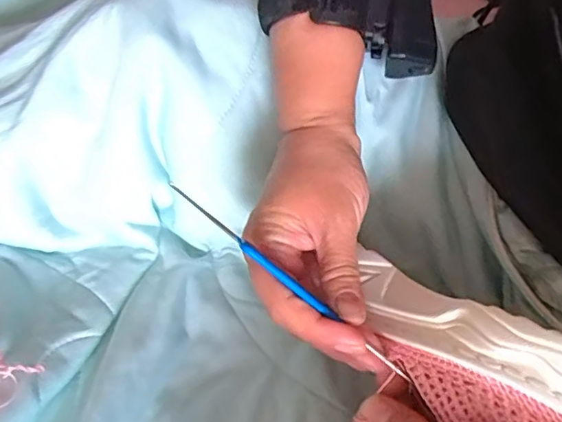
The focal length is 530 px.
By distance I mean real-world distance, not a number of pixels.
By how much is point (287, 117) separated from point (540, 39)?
0.18 m

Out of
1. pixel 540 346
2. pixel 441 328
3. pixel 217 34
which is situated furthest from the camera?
pixel 217 34

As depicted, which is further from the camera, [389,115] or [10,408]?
[389,115]

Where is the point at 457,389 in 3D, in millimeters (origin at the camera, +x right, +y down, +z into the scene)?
(79, 80, 236)

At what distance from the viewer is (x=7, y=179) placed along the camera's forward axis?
1.095ft

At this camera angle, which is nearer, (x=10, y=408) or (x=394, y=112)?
(x=10, y=408)

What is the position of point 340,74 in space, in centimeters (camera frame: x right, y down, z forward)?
(3.3, -7.6, 29.4)

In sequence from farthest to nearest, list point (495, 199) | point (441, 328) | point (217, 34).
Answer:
point (217, 34)
point (495, 199)
point (441, 328)

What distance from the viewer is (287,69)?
29.3 cm

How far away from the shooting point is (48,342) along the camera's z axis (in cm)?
31.3

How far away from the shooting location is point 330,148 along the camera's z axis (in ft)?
0.91

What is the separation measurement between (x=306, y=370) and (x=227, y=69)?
0.20 metres

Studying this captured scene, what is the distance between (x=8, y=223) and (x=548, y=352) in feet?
1.04

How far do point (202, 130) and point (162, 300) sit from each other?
4.41 inches

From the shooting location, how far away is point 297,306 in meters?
0.25

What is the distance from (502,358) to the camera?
21.7 centimetres

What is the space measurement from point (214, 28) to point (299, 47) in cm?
8.2

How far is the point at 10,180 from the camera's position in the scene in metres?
0.33

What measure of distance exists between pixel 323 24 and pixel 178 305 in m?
0.19

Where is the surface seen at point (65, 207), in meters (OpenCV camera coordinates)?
(-0.142, -0.002, 0.347)

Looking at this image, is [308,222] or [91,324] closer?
[308,222]

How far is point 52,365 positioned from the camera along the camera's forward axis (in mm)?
305

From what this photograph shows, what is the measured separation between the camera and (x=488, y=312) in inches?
8.99
